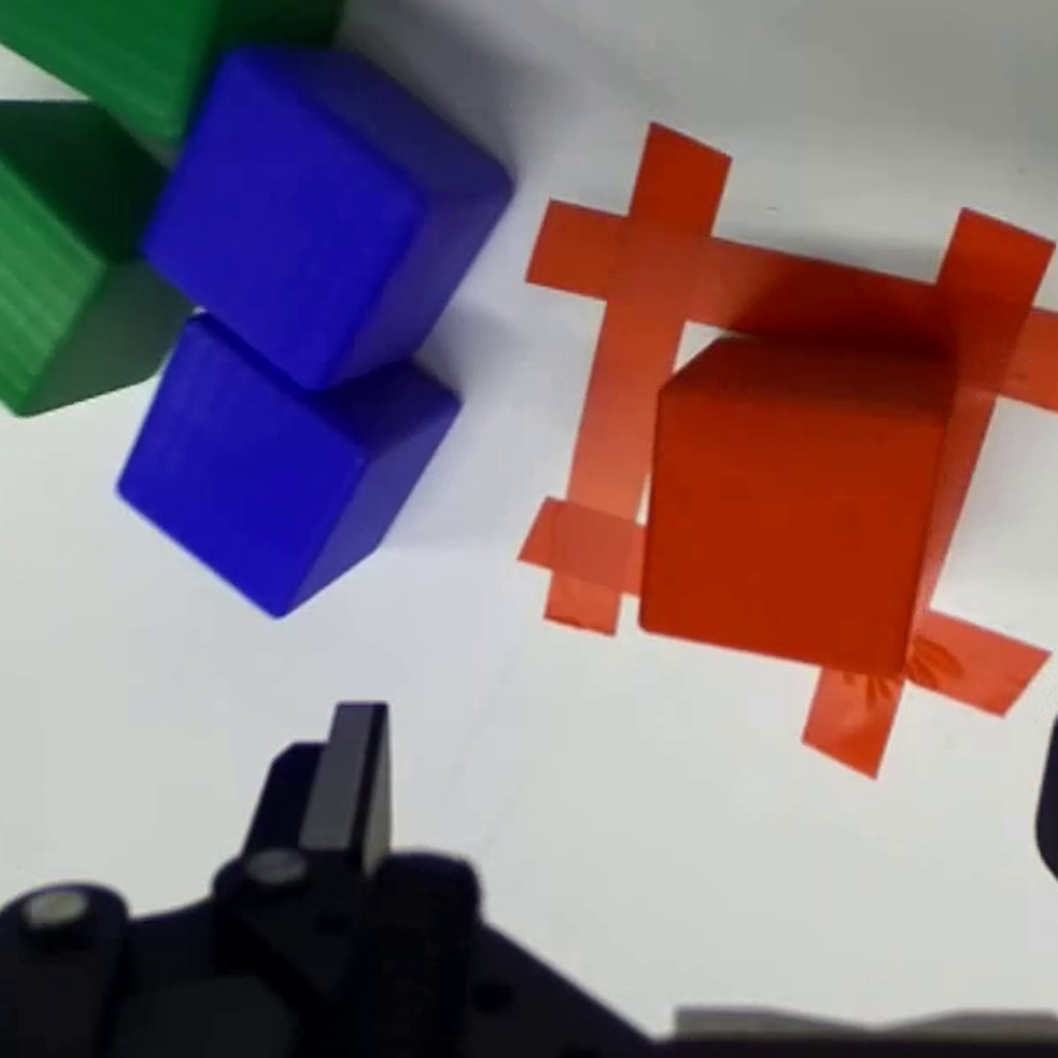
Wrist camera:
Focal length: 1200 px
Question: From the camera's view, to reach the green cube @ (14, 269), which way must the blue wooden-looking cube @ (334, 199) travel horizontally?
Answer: Left.

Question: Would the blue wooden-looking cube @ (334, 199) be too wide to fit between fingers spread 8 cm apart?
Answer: No.

